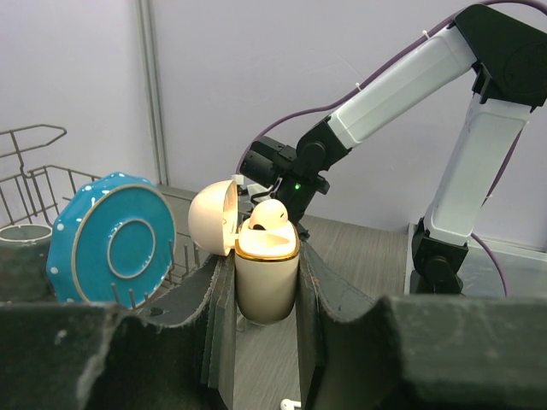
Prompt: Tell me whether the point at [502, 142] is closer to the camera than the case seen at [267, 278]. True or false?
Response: false

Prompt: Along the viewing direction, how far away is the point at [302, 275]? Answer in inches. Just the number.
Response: 4.0

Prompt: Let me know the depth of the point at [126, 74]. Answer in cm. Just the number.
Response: 84.0

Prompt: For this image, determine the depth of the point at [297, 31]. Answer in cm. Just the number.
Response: 73.9

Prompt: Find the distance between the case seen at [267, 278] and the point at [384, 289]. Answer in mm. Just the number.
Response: 540

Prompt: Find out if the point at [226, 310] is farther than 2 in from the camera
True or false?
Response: true

